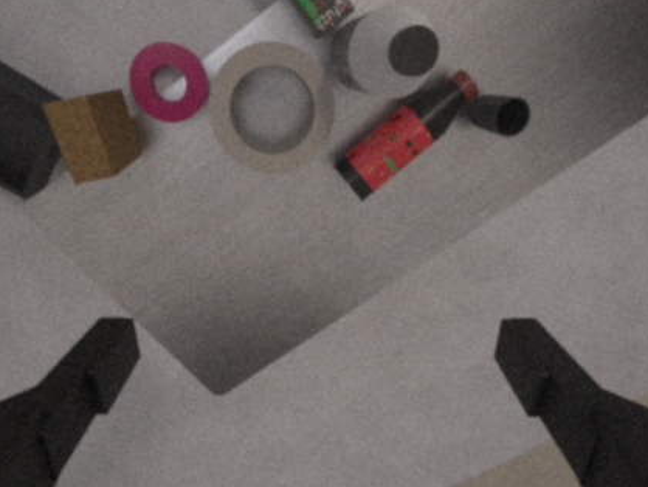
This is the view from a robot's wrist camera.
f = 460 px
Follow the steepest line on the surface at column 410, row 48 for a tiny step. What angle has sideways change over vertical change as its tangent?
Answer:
90 degrees
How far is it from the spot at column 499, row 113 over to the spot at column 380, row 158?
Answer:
146 millimeters
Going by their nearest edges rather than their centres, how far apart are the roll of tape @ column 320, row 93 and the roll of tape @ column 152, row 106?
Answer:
6 millimeters
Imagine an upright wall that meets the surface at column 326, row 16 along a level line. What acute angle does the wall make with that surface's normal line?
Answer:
0 degrees
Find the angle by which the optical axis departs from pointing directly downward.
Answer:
22 degrees
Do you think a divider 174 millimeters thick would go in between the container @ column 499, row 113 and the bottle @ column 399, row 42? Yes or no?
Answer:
No
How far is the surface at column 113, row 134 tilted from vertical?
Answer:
0 degrees
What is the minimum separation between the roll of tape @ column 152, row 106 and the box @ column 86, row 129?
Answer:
13 millimeters
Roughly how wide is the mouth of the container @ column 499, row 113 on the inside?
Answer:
32 millimeters
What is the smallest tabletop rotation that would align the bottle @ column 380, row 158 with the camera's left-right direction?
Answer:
39 degrees
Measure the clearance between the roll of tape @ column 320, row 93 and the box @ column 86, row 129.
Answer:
78 millimeters
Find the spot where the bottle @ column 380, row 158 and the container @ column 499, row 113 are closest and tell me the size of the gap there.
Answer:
11 millimeters
